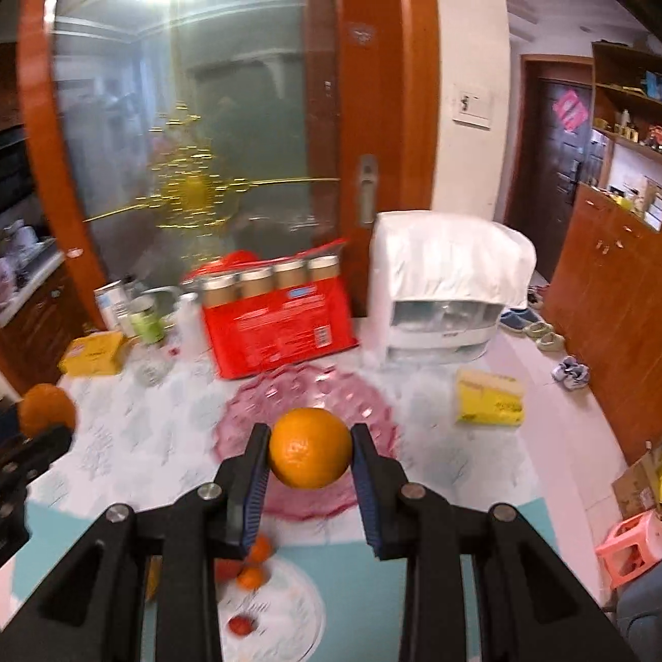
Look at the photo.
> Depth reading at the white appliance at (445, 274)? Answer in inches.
Looks like 17.5 inches.
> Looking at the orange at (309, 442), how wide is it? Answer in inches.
1.1 inches or so.
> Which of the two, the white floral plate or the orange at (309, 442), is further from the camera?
It would be the white floral plate.
